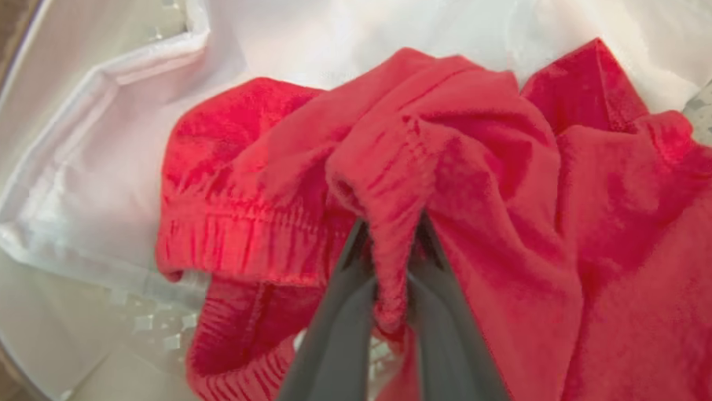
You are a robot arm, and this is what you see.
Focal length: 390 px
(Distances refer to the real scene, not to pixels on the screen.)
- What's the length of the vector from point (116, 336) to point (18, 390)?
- 3.2 cm
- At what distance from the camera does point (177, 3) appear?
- 14.2 cm
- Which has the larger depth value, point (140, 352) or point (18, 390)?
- point (140, 352)
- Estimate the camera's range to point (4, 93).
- 10.3 cm
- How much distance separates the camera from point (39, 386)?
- 10.3 cm
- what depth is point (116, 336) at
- 12.9 cm
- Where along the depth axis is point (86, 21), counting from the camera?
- 11.7 cm
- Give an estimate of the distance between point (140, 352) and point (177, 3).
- 12.2 cm
